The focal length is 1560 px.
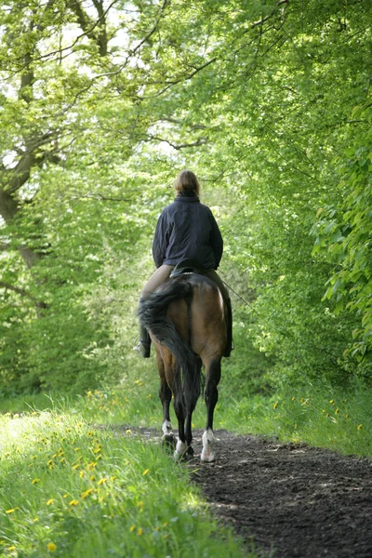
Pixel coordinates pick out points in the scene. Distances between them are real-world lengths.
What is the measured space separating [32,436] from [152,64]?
22.9ft

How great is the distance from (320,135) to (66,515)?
40.4ft

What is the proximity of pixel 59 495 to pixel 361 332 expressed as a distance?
495cm

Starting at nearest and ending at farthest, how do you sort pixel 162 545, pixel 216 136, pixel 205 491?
1. pixel 162 545
2. pixel 205 491
3. pixel 216 136

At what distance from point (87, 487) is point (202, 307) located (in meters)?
4.58

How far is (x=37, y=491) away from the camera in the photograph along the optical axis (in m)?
11.9

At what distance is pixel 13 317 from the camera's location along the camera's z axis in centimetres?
5100

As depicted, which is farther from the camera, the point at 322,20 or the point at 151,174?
the point at 151,174

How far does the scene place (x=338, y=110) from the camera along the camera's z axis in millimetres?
18937

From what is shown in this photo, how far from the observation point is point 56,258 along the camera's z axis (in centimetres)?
4828

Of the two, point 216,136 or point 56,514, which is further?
point 216,136

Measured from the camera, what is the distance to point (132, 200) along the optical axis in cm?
4712

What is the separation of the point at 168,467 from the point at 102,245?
113ft

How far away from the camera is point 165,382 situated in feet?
58.3

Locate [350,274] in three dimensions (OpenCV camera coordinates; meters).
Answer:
(1.43, -0.04, 13.64)

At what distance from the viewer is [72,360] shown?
1703 inches

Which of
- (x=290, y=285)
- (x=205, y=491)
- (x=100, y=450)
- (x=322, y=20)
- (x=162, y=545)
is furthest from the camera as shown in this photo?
(x=290, y=285)

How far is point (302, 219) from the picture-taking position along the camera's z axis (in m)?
21.4

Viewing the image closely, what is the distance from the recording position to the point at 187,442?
49.8 ft

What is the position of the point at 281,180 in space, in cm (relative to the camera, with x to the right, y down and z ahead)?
(139, -143, 2281)

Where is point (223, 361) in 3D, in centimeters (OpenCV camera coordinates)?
(76, 166, 3156)

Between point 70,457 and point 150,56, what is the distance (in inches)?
423

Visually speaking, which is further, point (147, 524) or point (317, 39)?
point (317, 39)
